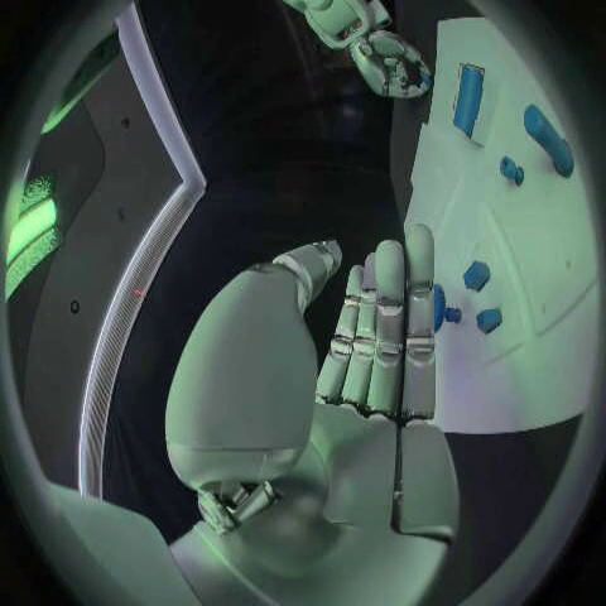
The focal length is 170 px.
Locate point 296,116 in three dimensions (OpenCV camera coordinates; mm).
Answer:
(-46, -809, 729)

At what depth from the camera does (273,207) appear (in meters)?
0.91

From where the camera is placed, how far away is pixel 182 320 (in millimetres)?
857

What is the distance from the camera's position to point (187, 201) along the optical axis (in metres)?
1.18

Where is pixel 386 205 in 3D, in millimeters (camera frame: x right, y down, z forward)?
(401, -380, 733)

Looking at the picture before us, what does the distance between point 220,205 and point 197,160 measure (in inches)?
20.14

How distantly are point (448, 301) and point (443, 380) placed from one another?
80 millimetres

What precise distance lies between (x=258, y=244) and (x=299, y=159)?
518 mm

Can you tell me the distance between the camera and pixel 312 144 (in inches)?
32.84

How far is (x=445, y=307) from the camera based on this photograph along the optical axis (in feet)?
0.59

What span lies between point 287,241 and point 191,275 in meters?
0.65

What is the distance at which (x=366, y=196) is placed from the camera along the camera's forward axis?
2.540 ft

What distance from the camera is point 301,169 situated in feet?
3.14

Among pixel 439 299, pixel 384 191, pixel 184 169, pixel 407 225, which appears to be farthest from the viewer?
pixel 184 169

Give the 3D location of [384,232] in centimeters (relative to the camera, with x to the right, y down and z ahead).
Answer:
(35.6, -24.9, 69.7)

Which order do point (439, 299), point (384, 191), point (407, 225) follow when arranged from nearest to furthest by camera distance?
point (439, 299) < point (407, 225) < point (384, 191)

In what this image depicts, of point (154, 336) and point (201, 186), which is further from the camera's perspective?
point (201, 186)

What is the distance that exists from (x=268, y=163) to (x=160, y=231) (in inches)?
38.40

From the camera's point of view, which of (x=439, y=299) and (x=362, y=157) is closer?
(x=439, y=299)

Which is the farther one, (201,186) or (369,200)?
(201,186)

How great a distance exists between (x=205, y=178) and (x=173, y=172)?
0.976 ft

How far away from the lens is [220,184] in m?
1.19

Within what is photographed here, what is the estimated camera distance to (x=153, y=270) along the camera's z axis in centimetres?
107.6
